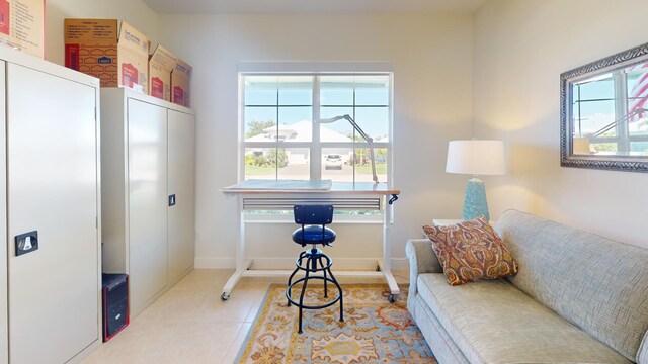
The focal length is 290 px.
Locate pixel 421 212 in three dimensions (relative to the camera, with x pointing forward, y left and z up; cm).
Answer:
(326, -111, -35)

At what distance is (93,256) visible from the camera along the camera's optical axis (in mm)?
1896

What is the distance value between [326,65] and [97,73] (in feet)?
6.78

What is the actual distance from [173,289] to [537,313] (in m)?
2.85

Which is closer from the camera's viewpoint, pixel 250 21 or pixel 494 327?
pixel 494 327

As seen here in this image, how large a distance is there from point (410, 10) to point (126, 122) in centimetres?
294

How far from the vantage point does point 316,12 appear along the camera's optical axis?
3.13 metres

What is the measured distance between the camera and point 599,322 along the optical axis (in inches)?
49.5

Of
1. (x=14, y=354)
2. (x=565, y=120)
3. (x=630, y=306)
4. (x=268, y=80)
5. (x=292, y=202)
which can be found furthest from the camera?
(x=268, y=80)

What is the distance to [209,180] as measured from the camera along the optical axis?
326cm

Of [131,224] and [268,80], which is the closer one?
[131,224]

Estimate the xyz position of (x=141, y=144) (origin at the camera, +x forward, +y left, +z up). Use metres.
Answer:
(2.31, 1.47, 0.31)

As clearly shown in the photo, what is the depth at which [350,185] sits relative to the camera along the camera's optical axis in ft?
9.39

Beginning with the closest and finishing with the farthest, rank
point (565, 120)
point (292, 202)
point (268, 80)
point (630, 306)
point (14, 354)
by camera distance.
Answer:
point (630, 306), point (14, 354), point (565, 120), point (292, 202), point (268, 80)

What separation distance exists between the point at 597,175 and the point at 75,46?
12.0ft

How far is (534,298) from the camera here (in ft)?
5.37

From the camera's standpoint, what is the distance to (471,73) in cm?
319

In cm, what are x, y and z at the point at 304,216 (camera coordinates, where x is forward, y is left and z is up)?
(221, 15, -27)

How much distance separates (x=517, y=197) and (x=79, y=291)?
3310 millimetres

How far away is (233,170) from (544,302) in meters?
2.90

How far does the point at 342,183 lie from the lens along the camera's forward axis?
10.1 ft

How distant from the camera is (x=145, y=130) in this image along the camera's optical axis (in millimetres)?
2355
